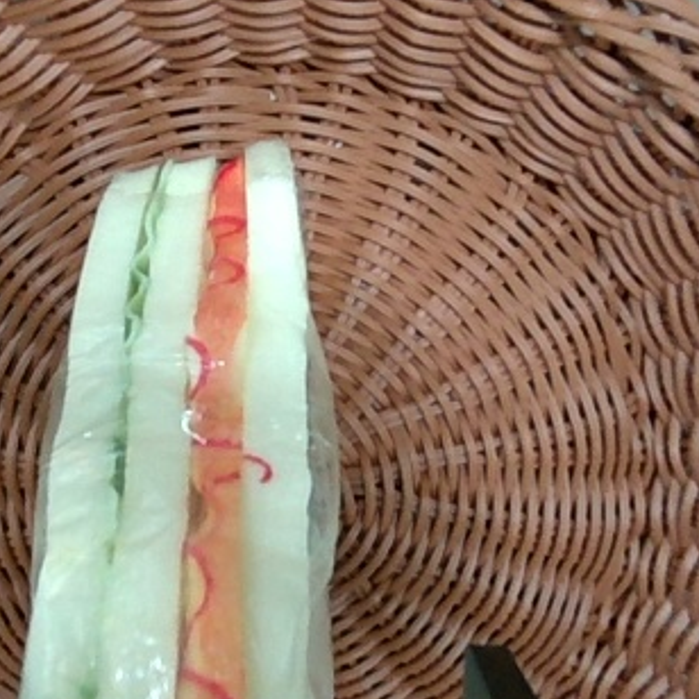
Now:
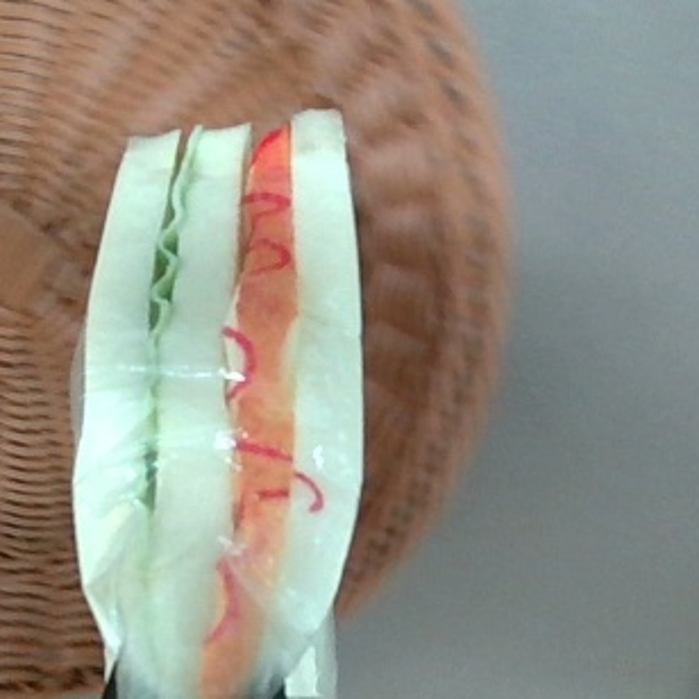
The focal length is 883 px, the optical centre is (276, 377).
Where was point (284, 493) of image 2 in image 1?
moved
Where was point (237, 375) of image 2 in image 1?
moved
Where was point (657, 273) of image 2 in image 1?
out of view
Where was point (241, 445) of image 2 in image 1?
moved
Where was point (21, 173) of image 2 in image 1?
hidden
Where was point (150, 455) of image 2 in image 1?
moved
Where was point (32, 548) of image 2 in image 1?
out of view
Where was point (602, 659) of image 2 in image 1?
out of view
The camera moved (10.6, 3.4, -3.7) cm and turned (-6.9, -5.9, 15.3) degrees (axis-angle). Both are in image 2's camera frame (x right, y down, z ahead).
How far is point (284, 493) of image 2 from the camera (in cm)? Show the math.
Match in image 1: it moved, so can't triangulate
Depth by eye: about 13.8 cm
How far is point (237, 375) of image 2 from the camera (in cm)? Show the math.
Match in image 1: it moved, so can't triangulate
Depth by eye: about 14.4 cm
